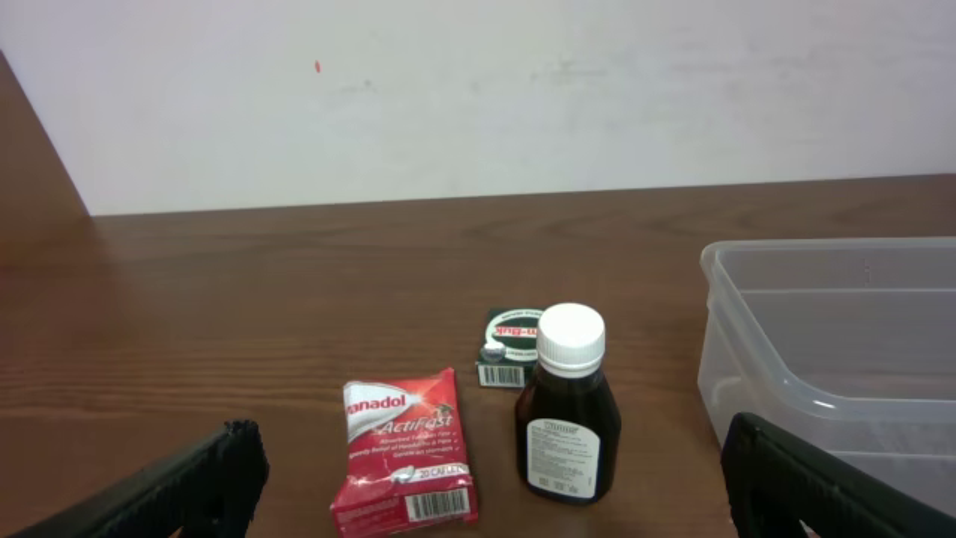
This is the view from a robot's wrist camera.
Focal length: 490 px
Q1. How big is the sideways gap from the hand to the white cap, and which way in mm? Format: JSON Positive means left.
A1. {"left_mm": -39}

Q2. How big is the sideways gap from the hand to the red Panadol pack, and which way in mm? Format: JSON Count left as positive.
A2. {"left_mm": 36}

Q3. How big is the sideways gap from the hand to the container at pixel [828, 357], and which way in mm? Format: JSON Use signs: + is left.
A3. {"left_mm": -233}

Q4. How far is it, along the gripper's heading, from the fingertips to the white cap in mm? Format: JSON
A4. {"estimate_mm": 111}

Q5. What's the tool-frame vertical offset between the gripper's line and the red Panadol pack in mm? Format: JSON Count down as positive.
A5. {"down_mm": 129}

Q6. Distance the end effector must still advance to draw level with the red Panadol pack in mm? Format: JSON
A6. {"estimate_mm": 94}

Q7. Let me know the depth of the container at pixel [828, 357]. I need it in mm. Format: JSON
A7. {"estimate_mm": 323}

